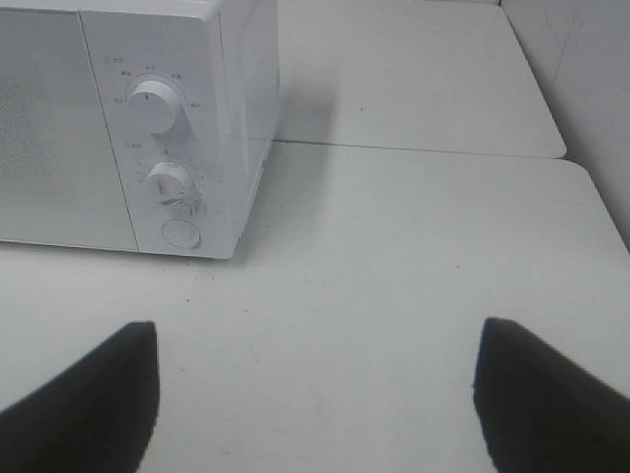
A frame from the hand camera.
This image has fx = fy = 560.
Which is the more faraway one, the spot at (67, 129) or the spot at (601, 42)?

spot at (601, 42)

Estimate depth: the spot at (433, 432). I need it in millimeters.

424

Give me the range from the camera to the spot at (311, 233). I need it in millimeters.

594

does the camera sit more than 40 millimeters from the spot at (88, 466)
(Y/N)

Y

